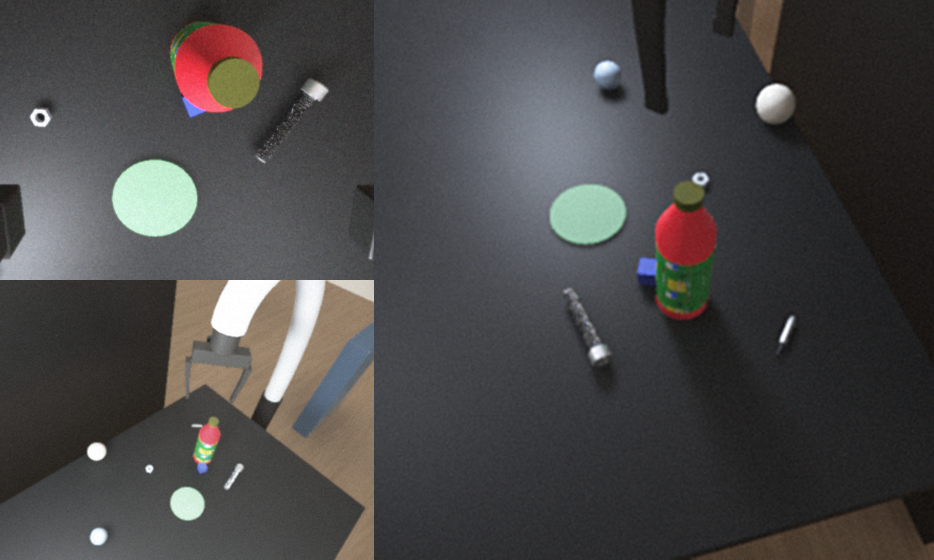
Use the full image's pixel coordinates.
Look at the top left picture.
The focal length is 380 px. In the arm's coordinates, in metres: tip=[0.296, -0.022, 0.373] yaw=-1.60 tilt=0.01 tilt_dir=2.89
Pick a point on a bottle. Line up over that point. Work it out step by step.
Bottle: at (224, 75)
Spot straight below the gripper: (166, 73)
Error right in the picture ≈ 0.029 m
Error up in the picture ≈ 0.029 m
Picture right, in the arm's axes = (cos(yaw), sin(yaw)) = (cos(-1.60), sin(-1.60)) = (-0.029, -1.000)
Picture up, in the arm's axes = (-sin(yaw), cos(yaw)) = (1.000, -0.029)
Move = error right * picture right + error up * picture up = 0.029 * (-0.029, -1.000) + 0.029 * (1.000, -0.029) = (0.028, -0.030) m
Goal = tip + move = (0.296, -0.022) + (0.028, -0.030) = (0.324, -0.052) m
Distance to move = sqrt(0.028^2 + (-0.030)^2) = 0.041 m
Lined up before the move (within 0.02 m)? 0.041 >= 0.02, so no
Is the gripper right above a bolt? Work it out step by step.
Bolt: at (291, 118)
Spot straight below the gripper: (166, 73)
Error right in the picture ≈ 0.137 m
Error up in the picture ≈ -0.047 m
Picture right, in the arm's axes = (cos(yaw), sin(yaw)) = (cos(-1.60), sin(-1.60)) = (-0.029, -1.000)
Picture up, in the arm's axes = (-sin(yaw), cos(yaw)) = (1.000, -0.029)
Move = error right * picture right + error up * picture up = 0.137 * (-0.029, -1.000) + (-0.047) * (1.000, -0.029) = (-0.051, -0.136) m
Goal = tip + move = (0.296, -0.022) + (-0.051, -0.136) = (0.245, -0.158) m
Distance to move = sqrt((-0.051)^2 + (-0.136)^2) = 0.145 m
Lined up (within 0.02 m)? 0.145 >= 0.02, so no
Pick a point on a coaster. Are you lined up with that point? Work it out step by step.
Coaster: at (154, 197)
Spot straight below the gripper: (166, 73)
Error right in the picture ≈ -0.014 m
Error up in the picture ≈ -0.151 m
Picture right, in the arm's axes = (cos(yaw), sin(yaw)) = (cos(-1.60), sin(-1.60)) = (-0.029, -1.000)
Picture up, in the arm's axes = (-sin(yaw), cos(yaw)) = (1.000, -0.029)
Move = error right * picture right + error up * picture up = -0.014 * (-0.029, -1.000) + (-0.151) * (1.000, -0.029) = (-0.151, 0.018) m
Goal = tip + move = (0.296, -0.022) + (-0.151, 0.018) = (0.145, -0.004) m
Distance to move = sqrt((-0.151)^2 + 0.018^2) = 0.152 m
Lined up (within 0.02 m)? 0.152 >= 0.02, so no
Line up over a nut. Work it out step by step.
Nut: at (45, 113)
Spot straight below the gripper: (166, 73)
Error right in the picture ≈ -0.137 m
Error up in the picture ≈ -0.043 m
Picture right, in the arm's axes = (cos(yaw), sin(yaw)) = (cos(-1.60), sin(-1.60)) = (-0.029, -1.000)
Picture up, in the arm's axes = (-sin(yaw), cos(yaw)) = (1.000, -0.029)
Move = error right * picture right + error up * picture up = -0.137 * (-0.029, -1.000) + (-0.043) * (1.000, -0.029) = (-0.039, 0.138) m
Goal = tip + move = (0.296, -0.022) + (-0.039, 0.138) = (0.257, 0.116) m
Distance to move = sqrt((-0.039)^2 + 0.138^2) = 0.143 m
Lined up before the move (within 0.02 m)? 0.143 >= 0.02, so no
